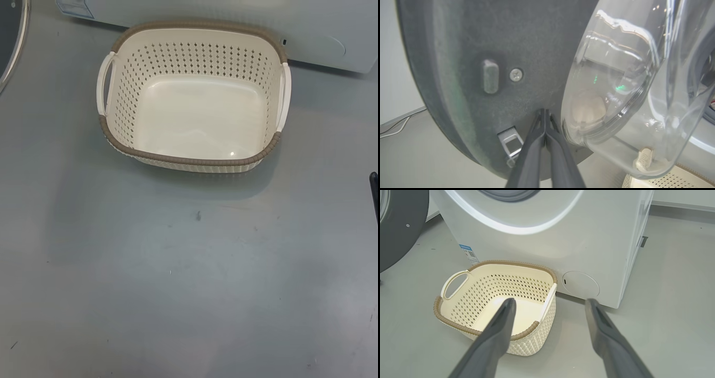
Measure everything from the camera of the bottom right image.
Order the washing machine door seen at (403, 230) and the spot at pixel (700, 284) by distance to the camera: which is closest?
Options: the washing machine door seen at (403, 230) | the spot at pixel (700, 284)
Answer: the washing machine door seen at (403, 230)
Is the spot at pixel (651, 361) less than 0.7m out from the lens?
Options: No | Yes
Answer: Yes
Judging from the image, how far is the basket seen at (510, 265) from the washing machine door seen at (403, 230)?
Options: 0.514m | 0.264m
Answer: 0.264m
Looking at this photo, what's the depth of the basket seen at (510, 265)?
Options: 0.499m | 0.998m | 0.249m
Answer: 0.499m
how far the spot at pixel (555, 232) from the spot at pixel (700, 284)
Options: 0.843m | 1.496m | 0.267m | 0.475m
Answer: 0.475m
